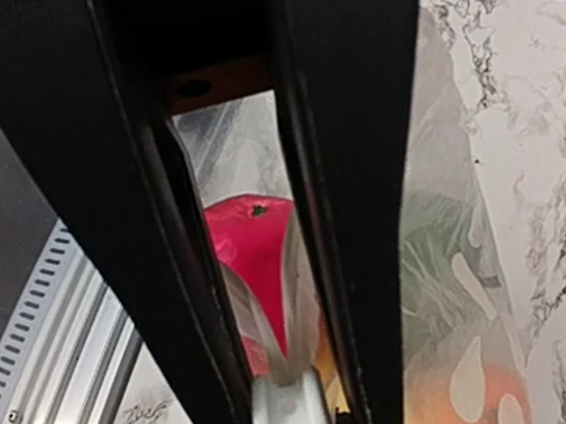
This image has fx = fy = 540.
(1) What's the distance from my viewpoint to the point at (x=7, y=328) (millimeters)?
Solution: 424 millimeters
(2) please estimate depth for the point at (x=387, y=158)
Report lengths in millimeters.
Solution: 60 millimeters
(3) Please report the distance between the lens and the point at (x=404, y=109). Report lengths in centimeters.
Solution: 5.9 centimeters
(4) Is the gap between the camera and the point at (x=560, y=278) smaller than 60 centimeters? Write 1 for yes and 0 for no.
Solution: 1
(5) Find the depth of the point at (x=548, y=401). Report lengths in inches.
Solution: 11.9 inches
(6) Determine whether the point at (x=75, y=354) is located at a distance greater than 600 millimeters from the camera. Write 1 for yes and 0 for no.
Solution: 0
